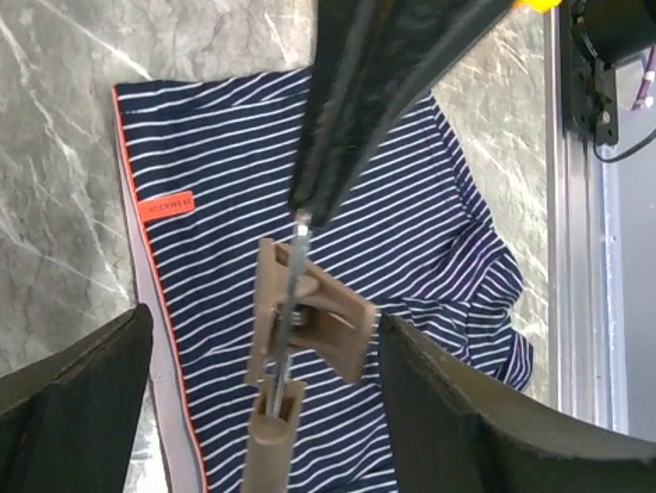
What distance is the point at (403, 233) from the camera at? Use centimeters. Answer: About 35.7 centimeters.
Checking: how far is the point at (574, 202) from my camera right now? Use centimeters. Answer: About 47.7 centimeters.
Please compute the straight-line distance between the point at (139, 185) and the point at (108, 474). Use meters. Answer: About 0.175 meters.
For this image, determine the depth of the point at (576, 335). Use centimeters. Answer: About 44.9 centimeters.
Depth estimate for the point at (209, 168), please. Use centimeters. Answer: About 28.4 centimeters.
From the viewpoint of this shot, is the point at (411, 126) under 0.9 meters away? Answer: Yep.
